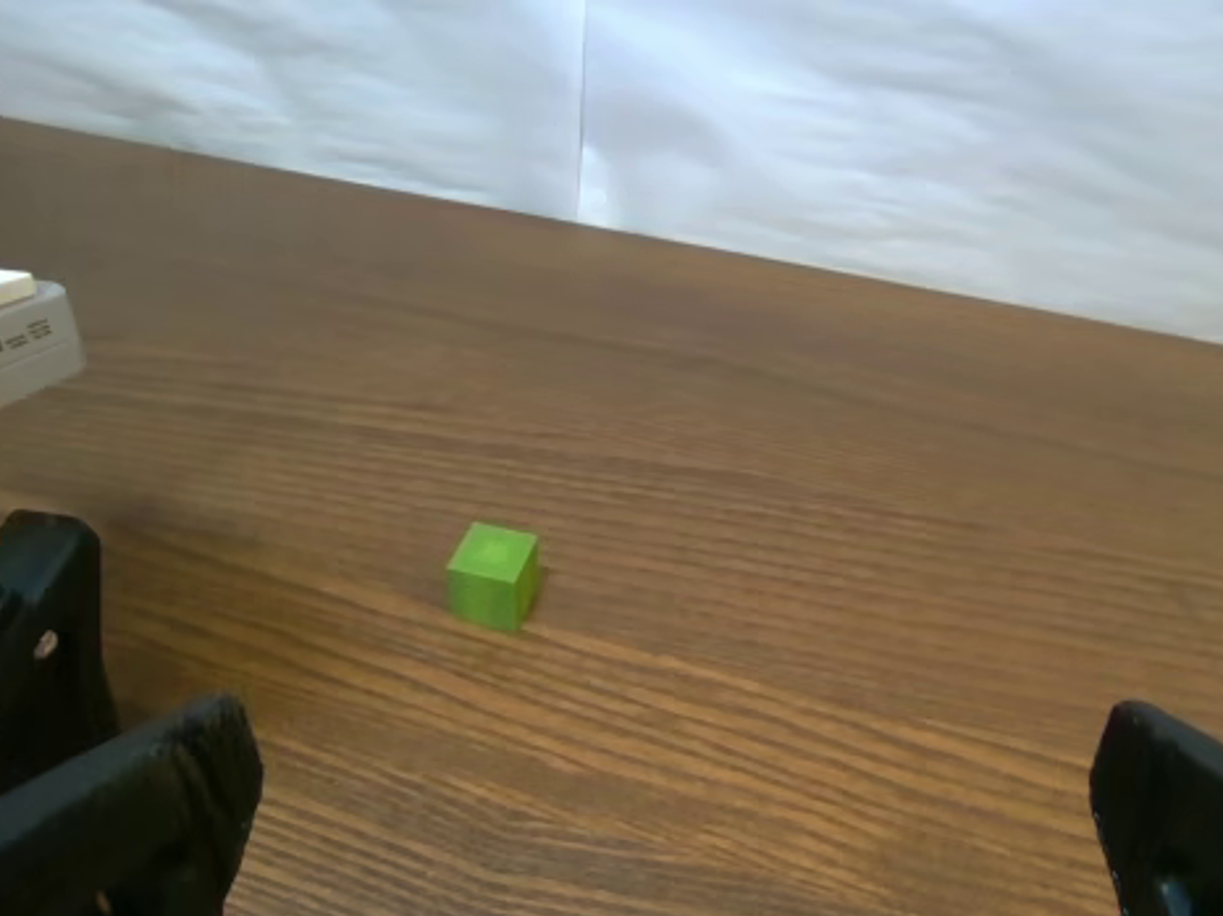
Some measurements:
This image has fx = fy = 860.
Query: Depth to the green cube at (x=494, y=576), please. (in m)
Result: The depth is 0.315 m.
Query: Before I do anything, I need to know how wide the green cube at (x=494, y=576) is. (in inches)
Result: About 1.4 in across.
